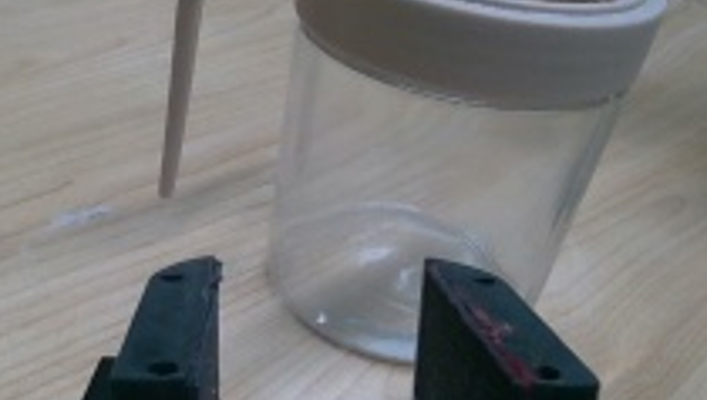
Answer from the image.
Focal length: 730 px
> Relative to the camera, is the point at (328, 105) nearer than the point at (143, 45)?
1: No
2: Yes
2: Yes
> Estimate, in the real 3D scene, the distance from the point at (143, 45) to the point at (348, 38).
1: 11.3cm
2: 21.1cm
2: 21.1cm
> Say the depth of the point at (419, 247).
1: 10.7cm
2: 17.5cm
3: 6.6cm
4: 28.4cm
2: 17.5cm
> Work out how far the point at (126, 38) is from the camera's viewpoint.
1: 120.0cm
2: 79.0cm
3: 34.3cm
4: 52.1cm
3: 34.3cm
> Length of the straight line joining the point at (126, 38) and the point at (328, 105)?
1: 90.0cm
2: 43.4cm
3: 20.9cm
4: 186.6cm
3: 20.9cm
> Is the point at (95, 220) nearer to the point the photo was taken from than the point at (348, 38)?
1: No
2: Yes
1: No
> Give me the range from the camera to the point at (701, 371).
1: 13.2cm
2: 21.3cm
2: 21.3cm
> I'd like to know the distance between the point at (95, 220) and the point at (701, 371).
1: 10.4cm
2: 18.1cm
2: 18.1cm
